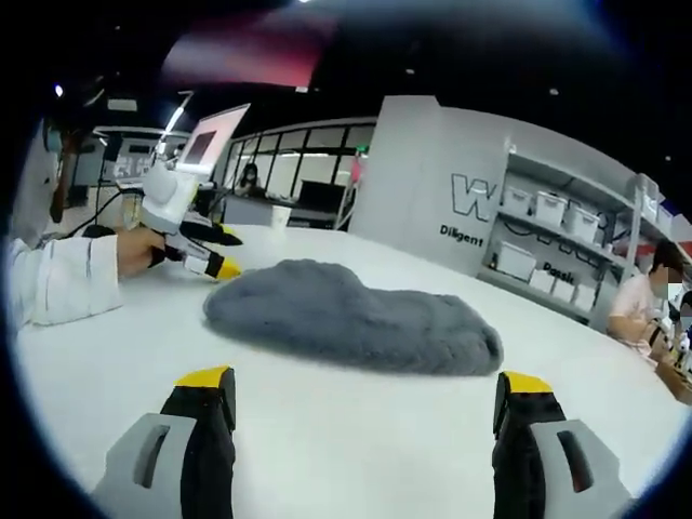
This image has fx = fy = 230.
Estimate depth: the surface at (337, 322).
1) 426 millimetres
2) 204 millimetres

2

the surface at (397, 115) further than 1700 millimetres from cam
1) Yes
2) No

1

Is the camera closer to the surface at (398, 175) than to the surface at (262, 310)?
1) No
2) Yes

1

How far is the surface at (420, 109) from where the picture was taken?
1) 4762 millimetres
2) 2327 millimetres
3) 3329 millimetres

2

Compute the norm of the vector from the surface at (420, 109) to the surface at (398, 175).
1) 977 millimetres
2) 451 millimetres

1

The surface at (397, 115) is how far from the surface at (337, 322)?
1) 3103 millimetres
2) 1870 millimetres

1

Say the depth of the surface at (453, 348).
1) 111 millimetres
2) 156 millimetres
3) 218 millimetres
4) 79 millimetres

3

Can you tell how far the surface at (368, 346) is from the camera?
1) 413 millimetres
2) 94 millimetres
3) 865 millimetres
4) 197 millimetres

4

